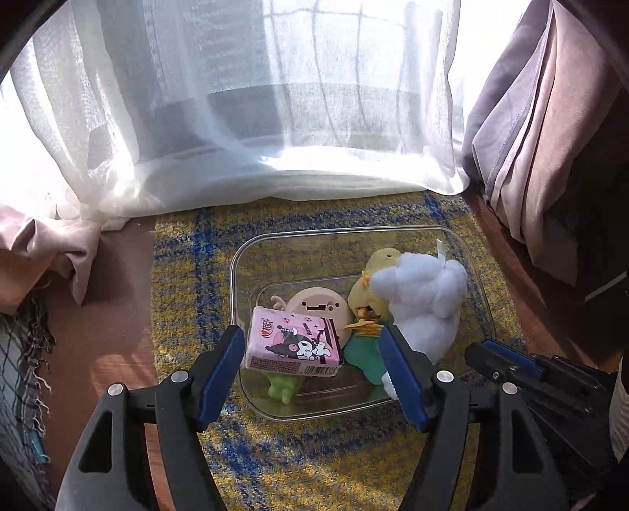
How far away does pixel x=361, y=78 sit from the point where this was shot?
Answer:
About 0.241 m.
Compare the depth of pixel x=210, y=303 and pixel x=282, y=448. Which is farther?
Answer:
Pixel x=210, y=303.
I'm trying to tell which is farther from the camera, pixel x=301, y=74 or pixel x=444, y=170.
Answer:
Pixel x=444, y=170.
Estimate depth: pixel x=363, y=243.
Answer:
About 0.315 m.
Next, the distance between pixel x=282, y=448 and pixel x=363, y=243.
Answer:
About 0.269 m.
